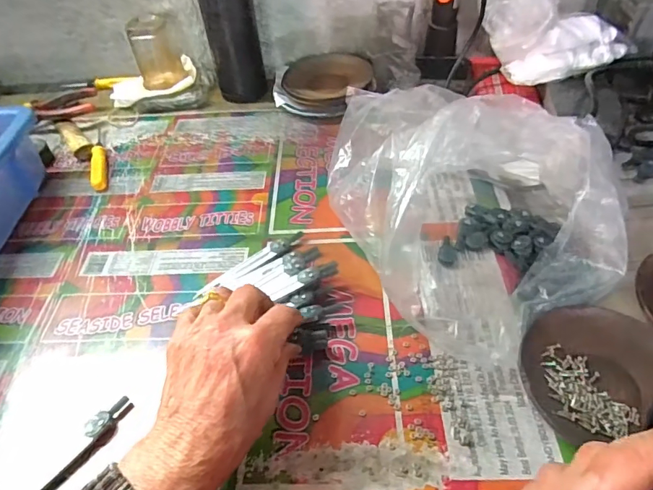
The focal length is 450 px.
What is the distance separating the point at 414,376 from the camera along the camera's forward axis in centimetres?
33.1

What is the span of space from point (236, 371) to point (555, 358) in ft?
0.75

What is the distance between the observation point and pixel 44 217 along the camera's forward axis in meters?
0.47

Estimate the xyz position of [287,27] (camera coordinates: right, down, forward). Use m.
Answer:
(-0.052, -0.295, 0.610)

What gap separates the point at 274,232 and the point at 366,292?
0.376 feet

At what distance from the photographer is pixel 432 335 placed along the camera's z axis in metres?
0.35

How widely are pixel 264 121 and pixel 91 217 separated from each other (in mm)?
233

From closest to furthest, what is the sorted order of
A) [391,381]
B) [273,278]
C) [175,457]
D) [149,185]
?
[175,457], [391,381], [273,278], [149,185]

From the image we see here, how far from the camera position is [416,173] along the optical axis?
0.32 metres

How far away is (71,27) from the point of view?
23.66 inches

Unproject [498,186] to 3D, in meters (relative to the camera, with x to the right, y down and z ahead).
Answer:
(0.177, -0.061, 0.464)

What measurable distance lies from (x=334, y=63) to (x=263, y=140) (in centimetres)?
17.3

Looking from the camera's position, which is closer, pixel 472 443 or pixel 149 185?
pixel 472 443

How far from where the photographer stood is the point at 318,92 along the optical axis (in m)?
0.59

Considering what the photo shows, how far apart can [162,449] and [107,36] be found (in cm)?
58.1

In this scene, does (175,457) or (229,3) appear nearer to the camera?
(175,457)

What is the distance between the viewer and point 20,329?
378 mm

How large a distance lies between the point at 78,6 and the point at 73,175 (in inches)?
9.55

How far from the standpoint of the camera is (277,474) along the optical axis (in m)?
0.29

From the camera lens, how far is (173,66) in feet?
2.01

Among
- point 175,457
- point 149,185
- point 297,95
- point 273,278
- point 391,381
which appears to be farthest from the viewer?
point 297,95

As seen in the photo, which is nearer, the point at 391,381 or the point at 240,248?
the point at 391,381

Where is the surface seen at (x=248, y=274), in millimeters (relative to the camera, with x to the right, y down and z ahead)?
(-69, 26, 397)
